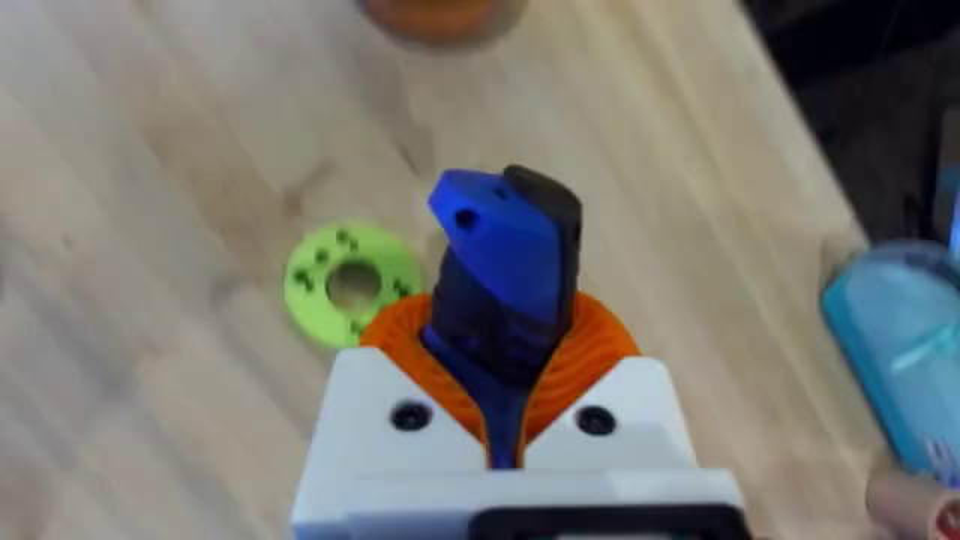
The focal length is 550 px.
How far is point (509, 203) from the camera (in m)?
0.160
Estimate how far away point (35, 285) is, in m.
0.337
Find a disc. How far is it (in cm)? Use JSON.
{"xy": [354, 245], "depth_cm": 37.1}
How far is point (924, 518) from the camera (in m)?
0.467
